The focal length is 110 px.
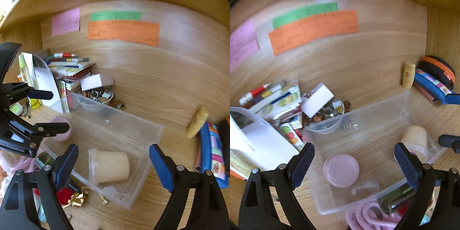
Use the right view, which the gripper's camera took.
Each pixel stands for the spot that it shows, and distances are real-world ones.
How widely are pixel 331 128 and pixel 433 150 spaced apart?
0.815ft

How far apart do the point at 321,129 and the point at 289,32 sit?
0.23 meters

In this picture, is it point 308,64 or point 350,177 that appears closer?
point 350,177

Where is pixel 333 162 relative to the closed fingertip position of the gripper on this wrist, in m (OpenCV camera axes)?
(-0.030, 0.044, 0.036)

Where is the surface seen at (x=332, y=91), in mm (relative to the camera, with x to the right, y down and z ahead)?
(-34, -65, 302)

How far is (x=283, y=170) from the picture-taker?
6.7 centimetres

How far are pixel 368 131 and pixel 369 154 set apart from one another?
0.06 metres

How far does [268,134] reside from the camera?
154 millimetres

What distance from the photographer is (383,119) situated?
26.9 centimetres

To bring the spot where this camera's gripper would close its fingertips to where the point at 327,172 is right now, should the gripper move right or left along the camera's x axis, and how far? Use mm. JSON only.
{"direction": "left", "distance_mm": 41}

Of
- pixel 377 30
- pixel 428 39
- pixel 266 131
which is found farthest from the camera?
pixel 428 39

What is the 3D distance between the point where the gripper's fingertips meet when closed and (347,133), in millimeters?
138

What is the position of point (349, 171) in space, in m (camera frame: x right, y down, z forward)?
(0.006, 0.091, 0.159)

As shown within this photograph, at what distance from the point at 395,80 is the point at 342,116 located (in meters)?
0.28

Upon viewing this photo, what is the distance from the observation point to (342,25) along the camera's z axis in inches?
7.39

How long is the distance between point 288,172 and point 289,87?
178mm

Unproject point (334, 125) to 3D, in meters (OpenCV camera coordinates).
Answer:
(-0.023, 0.022, 0.230)

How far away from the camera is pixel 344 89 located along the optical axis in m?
0.31

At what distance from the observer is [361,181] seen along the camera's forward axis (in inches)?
7.32

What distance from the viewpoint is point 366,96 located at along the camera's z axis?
0.36m

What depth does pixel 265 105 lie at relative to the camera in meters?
0.17

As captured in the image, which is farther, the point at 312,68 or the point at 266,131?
the point at 312,68

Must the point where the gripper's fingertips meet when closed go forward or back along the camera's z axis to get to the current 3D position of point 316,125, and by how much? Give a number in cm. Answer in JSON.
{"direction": "forward", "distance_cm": 8.6}

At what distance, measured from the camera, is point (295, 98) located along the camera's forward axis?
179 mm

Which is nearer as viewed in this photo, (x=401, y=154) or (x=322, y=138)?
(x=401, y=154)

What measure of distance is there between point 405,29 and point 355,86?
0.871ft

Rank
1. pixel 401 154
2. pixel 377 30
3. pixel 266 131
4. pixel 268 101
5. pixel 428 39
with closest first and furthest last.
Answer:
pixel 401 154 < pixel 266 131 < pixel 268 101 < pixel 377 30 < pixel 428 39
